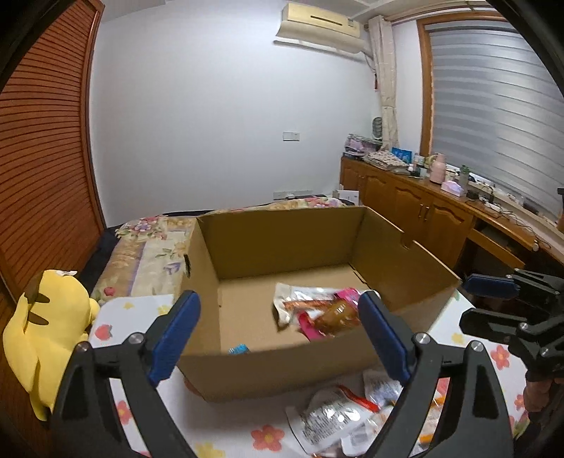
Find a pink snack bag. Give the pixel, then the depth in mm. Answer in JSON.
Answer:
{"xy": [333, 314], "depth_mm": 266}

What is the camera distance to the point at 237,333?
0.27 meters

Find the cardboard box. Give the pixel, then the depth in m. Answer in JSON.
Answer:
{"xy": [282, 366], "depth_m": 0.151}

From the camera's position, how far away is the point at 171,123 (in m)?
1.53

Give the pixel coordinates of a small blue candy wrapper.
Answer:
(239,349)

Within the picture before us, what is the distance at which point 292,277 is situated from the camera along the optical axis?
386 mm

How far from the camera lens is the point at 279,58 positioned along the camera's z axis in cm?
151.7

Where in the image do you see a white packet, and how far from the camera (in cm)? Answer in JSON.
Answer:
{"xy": [287, 303], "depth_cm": 29.8}

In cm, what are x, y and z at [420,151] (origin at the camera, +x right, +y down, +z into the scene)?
(127.8, -75.3, 157.4)

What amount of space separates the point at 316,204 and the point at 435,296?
4.096ft

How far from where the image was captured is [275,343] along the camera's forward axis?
26.2 centimetres

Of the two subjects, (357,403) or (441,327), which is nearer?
(357,403)

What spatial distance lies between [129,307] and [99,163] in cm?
198.5

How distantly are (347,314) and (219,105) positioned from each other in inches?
75.40

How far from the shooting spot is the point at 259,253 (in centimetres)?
36.6

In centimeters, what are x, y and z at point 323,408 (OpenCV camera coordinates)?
(4.4, 17.7, 16.5)

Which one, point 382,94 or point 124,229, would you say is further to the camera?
point 382,94

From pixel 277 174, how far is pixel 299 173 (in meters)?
0.23

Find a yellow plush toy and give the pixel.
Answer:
[42, 331]

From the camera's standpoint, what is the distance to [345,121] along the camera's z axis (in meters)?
2.00

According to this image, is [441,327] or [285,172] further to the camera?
[285,172]

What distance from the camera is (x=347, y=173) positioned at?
7.055 ft
